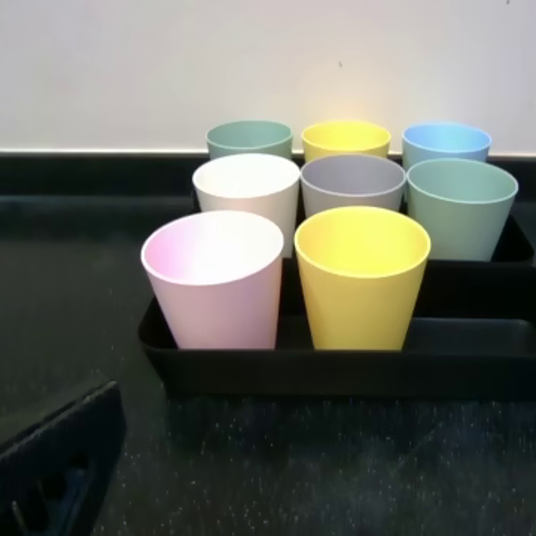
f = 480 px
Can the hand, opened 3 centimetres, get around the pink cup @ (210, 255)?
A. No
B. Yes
A.

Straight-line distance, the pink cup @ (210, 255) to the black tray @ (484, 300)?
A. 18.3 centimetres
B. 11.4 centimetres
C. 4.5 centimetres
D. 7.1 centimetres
A.

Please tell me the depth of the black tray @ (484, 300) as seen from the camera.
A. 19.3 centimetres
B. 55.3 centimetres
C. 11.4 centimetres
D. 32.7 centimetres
D.

